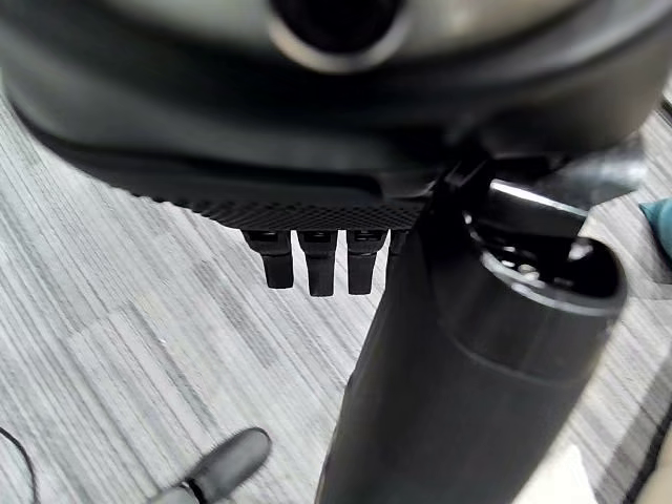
The camera sees the spot at pixel x=25, y=382 at a depth of 56.0 cm.
The camera sees the spot at pixel x=81, y=271 at a depth of 63.7 cm.
The camera sees the spot at pixel x=81, y=419 at a depth of 55.2 cm.
The camera sees the spot at pixel x=48, y=251 at a depth of 64.3 cm.
The camera sees the spot at pixel x=111, y=425 at a depth of 55.5 cm.
The camera sees the spot at pixel x=58, y=260 at a depth of 63.8 cm.
The spot at pixel x=238, y=169 appears at a camera distance of 5.8 cm.
The vector from the spot at pixel x=81, y=419 to the spot at pixel x=111, y=425 has a length of 5.4 cm.
